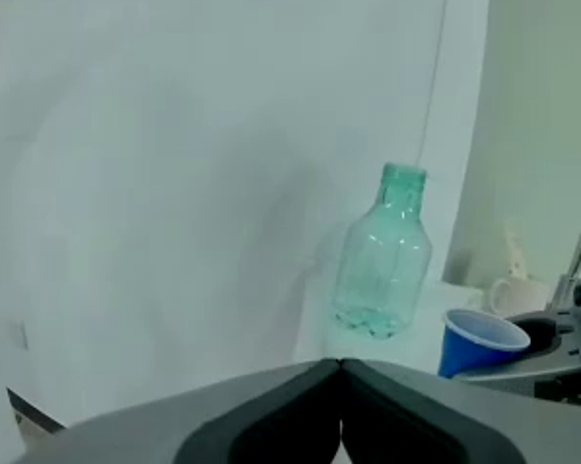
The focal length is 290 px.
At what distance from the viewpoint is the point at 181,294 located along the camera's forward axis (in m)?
0.610

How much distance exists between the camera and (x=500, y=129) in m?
0.560

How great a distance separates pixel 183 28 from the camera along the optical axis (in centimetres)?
54.2

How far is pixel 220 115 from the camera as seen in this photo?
54.9 cm

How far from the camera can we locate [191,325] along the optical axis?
61.5 cm

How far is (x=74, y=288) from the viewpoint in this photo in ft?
2.185

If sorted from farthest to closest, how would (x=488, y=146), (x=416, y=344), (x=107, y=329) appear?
(x=107, y=329)
(x=488, y=146)
(x=416, y=344)

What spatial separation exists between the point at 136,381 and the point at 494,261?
3.025 feet

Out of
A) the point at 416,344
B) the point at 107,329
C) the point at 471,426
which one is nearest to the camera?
the point at 471,426

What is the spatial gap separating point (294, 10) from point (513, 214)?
0.673m

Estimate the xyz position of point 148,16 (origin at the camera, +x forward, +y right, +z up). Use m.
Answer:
(0.553, -0.337, 0.478)

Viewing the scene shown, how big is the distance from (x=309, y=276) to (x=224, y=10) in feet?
1.882

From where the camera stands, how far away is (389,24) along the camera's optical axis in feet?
1.542

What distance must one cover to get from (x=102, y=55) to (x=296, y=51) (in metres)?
0.470

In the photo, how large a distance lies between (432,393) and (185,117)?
61.6 cm

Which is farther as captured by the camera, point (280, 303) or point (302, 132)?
point (280, 303)

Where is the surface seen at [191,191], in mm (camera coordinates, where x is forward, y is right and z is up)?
(577, -198, 80)

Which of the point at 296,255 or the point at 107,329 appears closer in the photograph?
the point at 296,255

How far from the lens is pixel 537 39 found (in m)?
0.511

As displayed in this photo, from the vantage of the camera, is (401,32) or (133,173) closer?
(401,32)

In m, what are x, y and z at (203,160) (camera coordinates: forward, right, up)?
(0.566, -0.173, 0.139)

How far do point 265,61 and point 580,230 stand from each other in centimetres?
87.5

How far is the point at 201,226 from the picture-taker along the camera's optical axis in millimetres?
583
